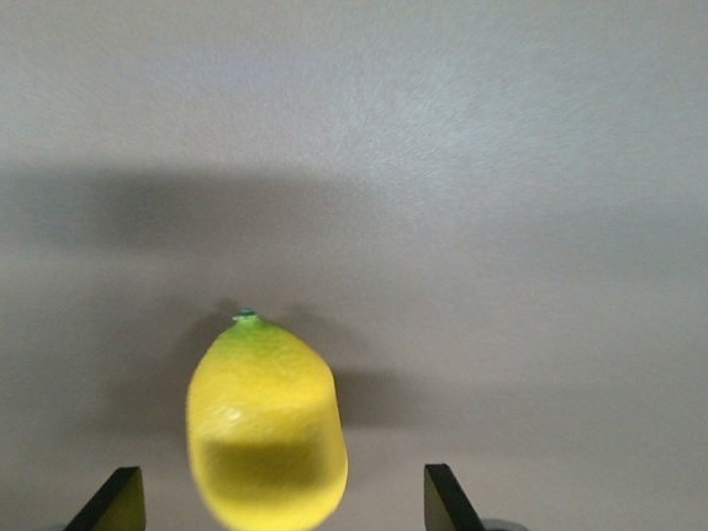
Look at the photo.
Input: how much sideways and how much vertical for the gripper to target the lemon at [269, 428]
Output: left: 0.005 metres, up: 0.018 metres
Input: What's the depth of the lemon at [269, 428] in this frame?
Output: 0.157 metres
